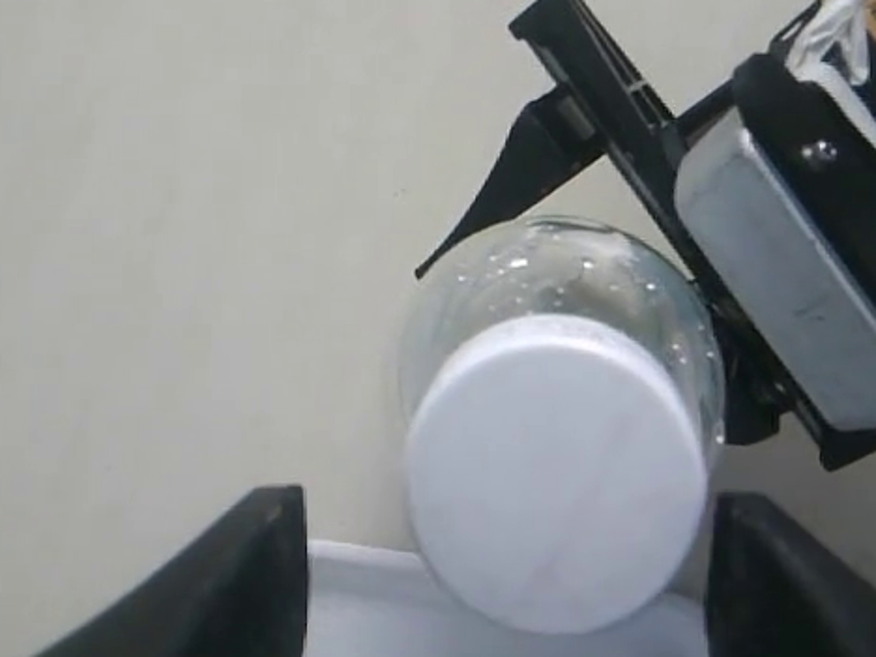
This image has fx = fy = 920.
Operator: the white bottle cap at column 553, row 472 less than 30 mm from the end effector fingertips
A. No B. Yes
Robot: B.
